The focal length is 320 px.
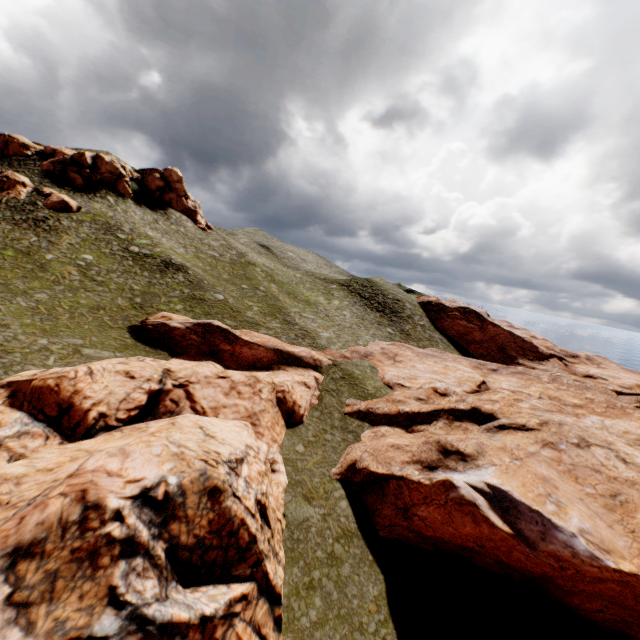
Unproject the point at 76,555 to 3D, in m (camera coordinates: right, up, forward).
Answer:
(-7.39, -7.15, 9.71)

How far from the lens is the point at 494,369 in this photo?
1789 inches

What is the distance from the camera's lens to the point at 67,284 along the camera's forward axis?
30.6 m

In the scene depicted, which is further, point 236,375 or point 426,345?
point 426,345

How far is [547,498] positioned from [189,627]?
729 inches

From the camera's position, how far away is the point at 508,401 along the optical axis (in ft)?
97.0

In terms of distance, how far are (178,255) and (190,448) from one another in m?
35.9

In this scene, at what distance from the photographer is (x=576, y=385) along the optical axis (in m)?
42.4

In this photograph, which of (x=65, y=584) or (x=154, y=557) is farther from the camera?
(x=154, y=557)

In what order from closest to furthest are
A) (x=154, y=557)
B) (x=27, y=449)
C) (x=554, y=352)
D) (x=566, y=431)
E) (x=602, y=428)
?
(x=154, y=557), (x=27, y=449), (x=566, y=431), (x=602, y=428), (x=554, y=352)

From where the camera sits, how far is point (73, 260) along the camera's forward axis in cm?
3419

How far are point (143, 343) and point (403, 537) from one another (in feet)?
81.6

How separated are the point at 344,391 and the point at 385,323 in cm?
2493

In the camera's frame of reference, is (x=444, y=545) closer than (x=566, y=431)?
Yes

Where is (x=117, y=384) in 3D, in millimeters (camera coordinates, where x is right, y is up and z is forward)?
(-12103, -3855, 19125)

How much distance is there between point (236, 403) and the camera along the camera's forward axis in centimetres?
2259

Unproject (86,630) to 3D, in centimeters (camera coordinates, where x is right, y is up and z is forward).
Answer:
(-638, -849, 875)

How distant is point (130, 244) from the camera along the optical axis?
135 ft

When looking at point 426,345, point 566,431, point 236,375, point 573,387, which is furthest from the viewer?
point 426,345

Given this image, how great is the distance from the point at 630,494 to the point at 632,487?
3.48ft

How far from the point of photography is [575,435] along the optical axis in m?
25.7

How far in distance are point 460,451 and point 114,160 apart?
5949cm

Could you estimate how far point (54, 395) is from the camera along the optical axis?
17.3 meters
